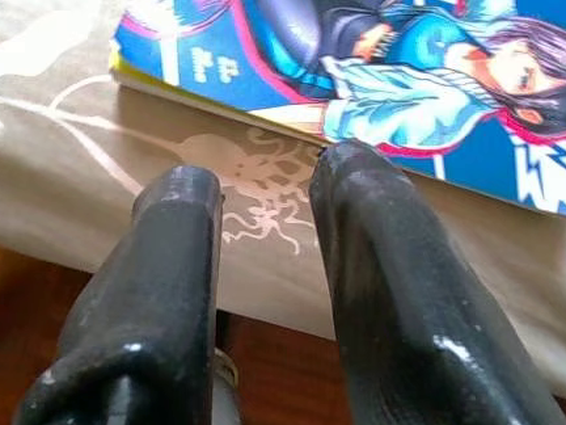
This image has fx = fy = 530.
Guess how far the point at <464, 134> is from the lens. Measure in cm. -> 23.2 cm.
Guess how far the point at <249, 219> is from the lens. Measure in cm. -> 22.9 cm.
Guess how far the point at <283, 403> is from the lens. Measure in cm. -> 69.9 cm.
